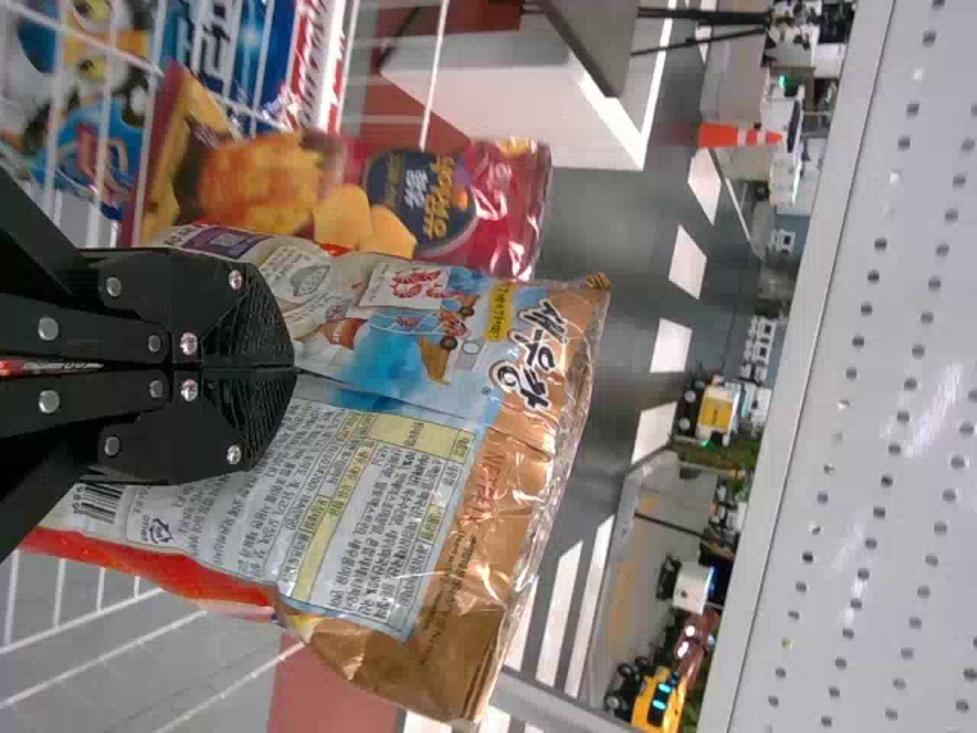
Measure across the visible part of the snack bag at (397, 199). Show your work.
True size ≈ 23.3 cm
Endpoints: (151, 172), (543, 215)
Size in pixels = sqrt((543 - 151)^2 + (215 - 172)^2) = 394 px
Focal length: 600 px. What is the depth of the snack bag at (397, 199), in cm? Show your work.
Depth = focal length * true size / size in pixels = 600 * 23.3 / 394 = 35.5 cm
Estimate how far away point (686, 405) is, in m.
6.987
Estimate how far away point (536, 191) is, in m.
0.387
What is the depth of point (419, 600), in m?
0.144
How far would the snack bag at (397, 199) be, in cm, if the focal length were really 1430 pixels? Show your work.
Depth = focal length * true size / size in pixels = 1430 * 23.3 / 394 = 84.6 cm
